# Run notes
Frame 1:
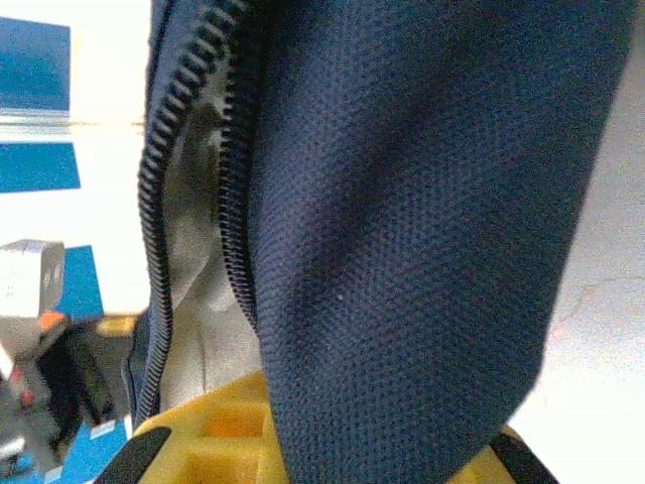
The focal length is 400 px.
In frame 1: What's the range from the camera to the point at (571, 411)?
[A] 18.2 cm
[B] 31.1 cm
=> [A]
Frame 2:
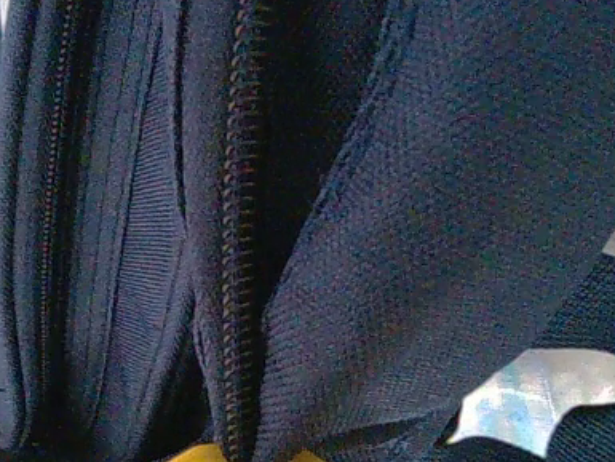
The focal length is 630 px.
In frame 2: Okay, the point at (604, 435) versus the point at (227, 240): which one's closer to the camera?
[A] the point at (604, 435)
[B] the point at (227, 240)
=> [B]
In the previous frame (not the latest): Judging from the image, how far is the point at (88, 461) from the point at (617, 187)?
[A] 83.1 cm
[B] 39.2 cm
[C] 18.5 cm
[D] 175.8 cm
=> [A]
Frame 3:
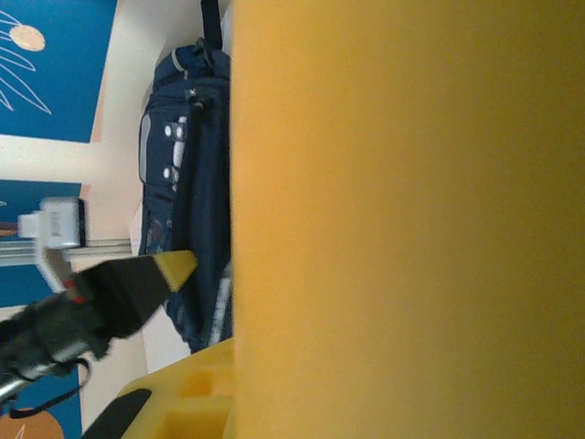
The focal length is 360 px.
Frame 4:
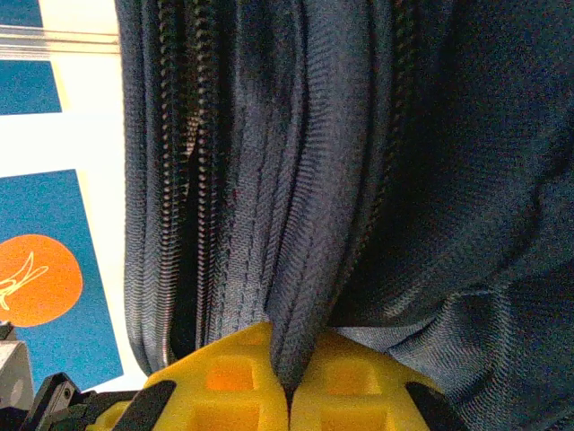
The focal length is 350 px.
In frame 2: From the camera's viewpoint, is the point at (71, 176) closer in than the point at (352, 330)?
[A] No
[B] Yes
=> [A]
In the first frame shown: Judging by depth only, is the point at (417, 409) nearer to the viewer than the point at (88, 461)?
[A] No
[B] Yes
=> [B]
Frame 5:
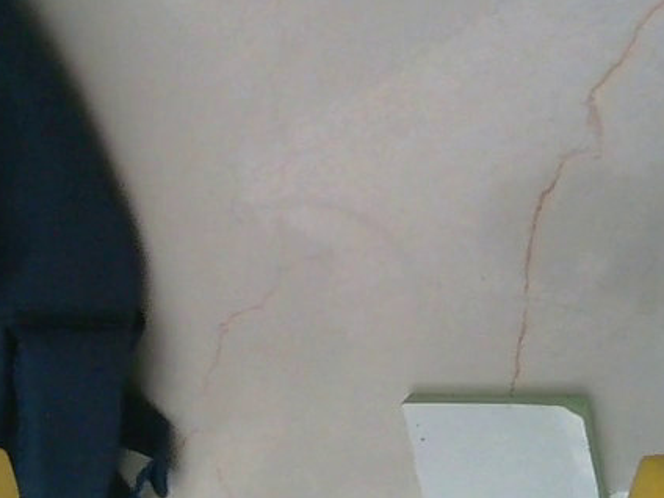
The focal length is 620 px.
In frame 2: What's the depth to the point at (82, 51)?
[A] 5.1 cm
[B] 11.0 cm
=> [B]
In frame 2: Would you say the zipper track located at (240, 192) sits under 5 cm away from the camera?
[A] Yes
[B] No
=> [B]
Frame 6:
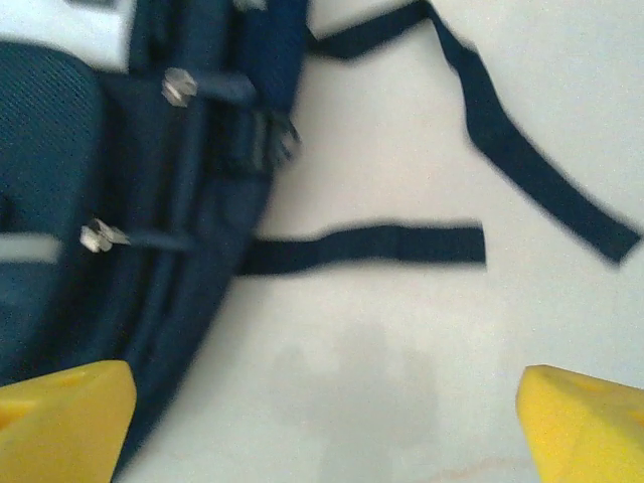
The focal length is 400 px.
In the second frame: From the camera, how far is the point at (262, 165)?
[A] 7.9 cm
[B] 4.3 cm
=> [A]
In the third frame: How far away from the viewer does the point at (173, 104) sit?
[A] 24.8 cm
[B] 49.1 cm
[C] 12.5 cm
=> [B]
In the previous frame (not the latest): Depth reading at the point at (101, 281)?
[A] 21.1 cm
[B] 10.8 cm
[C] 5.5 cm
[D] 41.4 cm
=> [A]
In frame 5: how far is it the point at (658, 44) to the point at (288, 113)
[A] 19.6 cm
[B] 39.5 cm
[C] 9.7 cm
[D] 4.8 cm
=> [C]
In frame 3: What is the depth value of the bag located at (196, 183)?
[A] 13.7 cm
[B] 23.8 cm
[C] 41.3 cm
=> [C]
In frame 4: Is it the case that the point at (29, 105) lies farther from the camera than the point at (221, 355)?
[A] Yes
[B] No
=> [A]
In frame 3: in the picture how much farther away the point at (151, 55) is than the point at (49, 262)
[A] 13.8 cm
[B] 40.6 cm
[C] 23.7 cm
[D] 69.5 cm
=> [C]
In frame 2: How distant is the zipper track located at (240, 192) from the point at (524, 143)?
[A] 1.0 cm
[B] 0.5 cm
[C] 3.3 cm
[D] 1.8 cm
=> [C]
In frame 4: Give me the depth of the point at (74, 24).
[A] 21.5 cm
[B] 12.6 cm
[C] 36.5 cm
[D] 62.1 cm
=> [D]
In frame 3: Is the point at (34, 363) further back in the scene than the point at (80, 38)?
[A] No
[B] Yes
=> [A]
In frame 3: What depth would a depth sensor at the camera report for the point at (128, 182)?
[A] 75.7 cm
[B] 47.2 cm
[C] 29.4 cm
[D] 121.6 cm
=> [A]
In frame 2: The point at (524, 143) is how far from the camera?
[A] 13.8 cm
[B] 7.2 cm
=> [B]
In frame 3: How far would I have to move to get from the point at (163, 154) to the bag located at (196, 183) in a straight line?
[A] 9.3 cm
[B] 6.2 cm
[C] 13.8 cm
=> [C]
